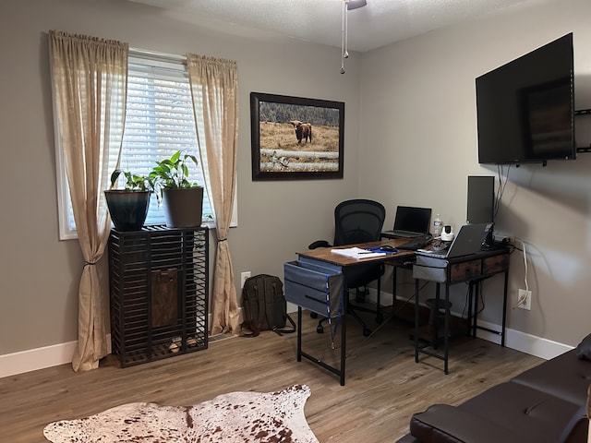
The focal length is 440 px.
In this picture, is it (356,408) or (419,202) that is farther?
(419,202)

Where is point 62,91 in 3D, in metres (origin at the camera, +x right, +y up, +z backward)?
(-1.51, 0.84, -2.83)

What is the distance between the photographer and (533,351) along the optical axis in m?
3.20

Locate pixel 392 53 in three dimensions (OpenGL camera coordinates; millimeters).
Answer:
(914, 1572, -4109)

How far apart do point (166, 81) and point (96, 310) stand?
1.77 metres

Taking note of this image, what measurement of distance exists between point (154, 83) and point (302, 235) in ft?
6.08

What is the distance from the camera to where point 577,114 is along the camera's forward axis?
285 centimetres

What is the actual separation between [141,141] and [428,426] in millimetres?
2776

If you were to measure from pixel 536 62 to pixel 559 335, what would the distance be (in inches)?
73.2

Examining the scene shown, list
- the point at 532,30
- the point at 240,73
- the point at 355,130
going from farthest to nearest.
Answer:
the point at 355,130
the point at 240,73
the point at 532,30

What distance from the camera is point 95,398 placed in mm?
2596

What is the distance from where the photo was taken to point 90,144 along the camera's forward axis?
295cm

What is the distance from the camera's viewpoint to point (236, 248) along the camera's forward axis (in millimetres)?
3773

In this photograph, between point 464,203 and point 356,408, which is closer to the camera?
point 356,408

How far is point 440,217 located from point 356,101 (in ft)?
4.95

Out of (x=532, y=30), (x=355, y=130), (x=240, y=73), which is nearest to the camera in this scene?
(x=532, y=30)

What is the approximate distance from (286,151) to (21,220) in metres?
2.13

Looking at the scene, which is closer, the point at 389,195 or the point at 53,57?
the point at 53,57

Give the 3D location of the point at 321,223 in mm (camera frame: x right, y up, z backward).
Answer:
(259, -23, -4320)

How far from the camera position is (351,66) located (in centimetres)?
437

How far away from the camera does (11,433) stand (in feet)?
7.37

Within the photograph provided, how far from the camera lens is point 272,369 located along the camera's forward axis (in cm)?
299

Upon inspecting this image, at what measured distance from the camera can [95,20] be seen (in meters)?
2.99
